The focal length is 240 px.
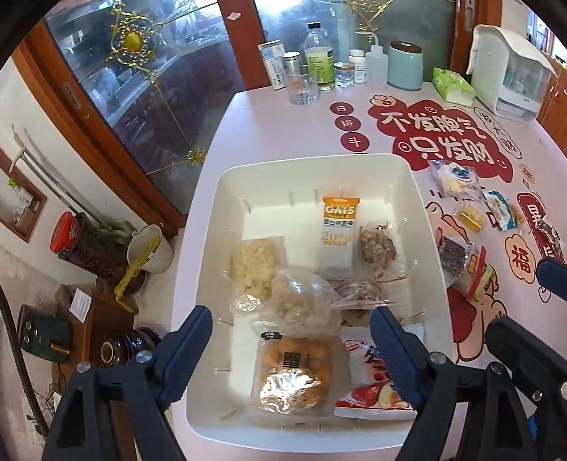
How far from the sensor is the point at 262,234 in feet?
1.091

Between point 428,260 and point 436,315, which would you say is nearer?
point 436,315

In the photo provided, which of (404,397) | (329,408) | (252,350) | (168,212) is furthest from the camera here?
(168,212)

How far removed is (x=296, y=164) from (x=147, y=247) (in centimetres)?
114.1

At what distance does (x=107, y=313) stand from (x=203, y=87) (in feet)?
3.534

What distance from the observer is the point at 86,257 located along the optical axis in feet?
2.680

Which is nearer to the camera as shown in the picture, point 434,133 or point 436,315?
point 436,315

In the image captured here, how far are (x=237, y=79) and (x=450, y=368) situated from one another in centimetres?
81.2

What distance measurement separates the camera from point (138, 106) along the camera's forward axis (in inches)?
25.87

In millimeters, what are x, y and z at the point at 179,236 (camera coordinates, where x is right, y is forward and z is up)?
(-615, 1292, -27)

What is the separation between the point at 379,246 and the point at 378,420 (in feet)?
0.643

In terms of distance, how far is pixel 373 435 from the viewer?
0.454ft

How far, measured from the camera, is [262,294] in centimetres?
25.8

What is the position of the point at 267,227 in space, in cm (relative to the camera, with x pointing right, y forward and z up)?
(-2.4, 33.6, 0.4)

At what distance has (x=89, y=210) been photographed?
95.3 centimetres

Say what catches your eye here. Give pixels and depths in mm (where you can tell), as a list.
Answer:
- small nut-cluster packet (377, 246): 261 mm
- drinking glass (301, 88)
- pink worktop (282, 133): 456 mm
- bottle (320, 56): 452 mm
- teal canister (405, 66): 441 mm
- orange-and-white oat bar pack (339, 232): 289 mm

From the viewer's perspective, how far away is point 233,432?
0.158 meters

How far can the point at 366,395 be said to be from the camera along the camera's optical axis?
164 millimetres
